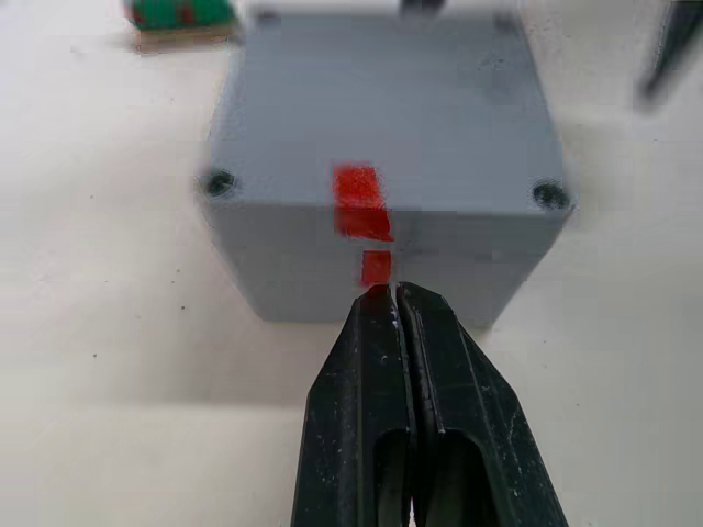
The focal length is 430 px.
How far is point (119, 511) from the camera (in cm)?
10.3
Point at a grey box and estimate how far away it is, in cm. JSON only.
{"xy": [433, 101], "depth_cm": 9.4}
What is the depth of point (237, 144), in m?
0.087
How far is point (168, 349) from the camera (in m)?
0.123
